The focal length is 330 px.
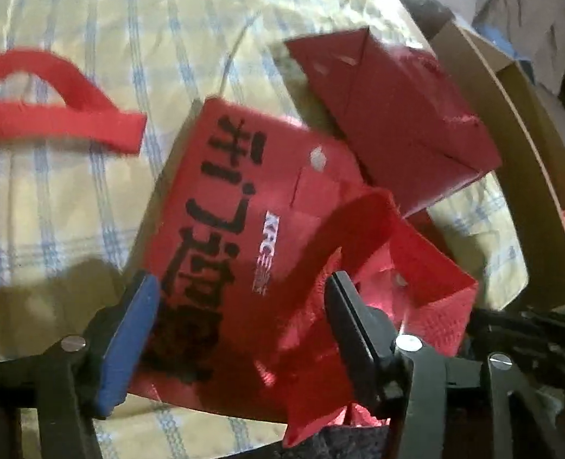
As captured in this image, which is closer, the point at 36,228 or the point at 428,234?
the point at 36,228

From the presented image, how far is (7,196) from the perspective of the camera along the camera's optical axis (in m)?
0.116

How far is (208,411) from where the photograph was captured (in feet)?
0.390

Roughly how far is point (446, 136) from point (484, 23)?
1248mm

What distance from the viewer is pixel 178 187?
5.56 inches

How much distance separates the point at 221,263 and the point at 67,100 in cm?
12.1

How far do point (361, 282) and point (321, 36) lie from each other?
0.185m

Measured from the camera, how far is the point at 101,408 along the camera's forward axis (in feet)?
0.201

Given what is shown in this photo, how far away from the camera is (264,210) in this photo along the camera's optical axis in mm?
152

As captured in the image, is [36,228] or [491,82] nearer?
[36,228]

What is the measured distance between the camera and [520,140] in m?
0.313

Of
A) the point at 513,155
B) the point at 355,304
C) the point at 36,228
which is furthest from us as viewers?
the point at 513,155

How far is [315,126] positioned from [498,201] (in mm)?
215

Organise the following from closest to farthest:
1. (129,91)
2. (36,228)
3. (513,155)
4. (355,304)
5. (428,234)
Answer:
(355,304) → (36,228) → (129,91) → (428,234) → (513,155)

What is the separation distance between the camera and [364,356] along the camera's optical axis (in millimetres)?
83

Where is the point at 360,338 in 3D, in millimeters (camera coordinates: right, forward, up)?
(22, 87, -30)

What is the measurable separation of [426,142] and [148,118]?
172mm

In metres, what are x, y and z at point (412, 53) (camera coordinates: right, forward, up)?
(0.123, 0.257, 0.154)

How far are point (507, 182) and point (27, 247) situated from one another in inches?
17.64

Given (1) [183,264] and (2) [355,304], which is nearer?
(2) [355,304]

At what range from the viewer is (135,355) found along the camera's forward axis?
0.090 meters

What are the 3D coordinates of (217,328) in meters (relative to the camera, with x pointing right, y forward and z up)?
(-0.025, 0.128, -0.040)

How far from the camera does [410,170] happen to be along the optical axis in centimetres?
19.3
